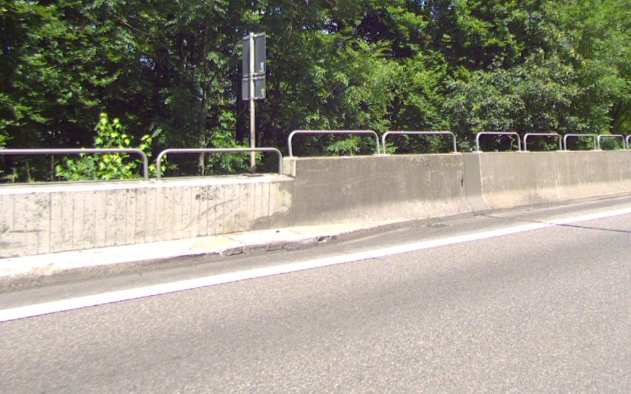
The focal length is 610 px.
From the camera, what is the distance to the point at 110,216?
7.30m

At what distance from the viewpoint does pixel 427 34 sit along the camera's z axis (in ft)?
97.2

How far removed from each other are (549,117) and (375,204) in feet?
45.7

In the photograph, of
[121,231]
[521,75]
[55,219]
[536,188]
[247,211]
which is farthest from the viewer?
[521,75]

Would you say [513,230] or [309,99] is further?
[309,99]

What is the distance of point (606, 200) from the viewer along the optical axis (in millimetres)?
15030

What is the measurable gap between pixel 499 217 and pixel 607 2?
63.4 feet

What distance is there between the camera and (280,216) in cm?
892

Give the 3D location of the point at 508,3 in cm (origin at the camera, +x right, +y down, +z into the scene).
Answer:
(777, -747, 2399)

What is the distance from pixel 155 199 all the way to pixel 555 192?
9.88 metres

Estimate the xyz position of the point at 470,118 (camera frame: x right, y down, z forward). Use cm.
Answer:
(551, -268, 2156)

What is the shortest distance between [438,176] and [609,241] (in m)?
3.34

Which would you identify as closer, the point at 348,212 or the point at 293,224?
the point at 293,224

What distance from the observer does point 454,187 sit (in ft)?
38.3

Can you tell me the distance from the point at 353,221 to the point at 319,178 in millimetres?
888

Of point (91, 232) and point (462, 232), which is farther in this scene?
point (462, 232)

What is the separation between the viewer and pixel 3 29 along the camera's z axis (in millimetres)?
12262

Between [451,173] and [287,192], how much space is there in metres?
3.99

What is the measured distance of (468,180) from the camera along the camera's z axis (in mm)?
11971

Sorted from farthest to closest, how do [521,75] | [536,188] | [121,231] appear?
[521,75] → [536,188] → [121,231]

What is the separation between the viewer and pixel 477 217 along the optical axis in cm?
1139

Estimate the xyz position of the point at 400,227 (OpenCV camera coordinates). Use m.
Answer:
(1.40, 0.47, 10.22)

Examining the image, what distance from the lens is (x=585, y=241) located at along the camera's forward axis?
8798 mm
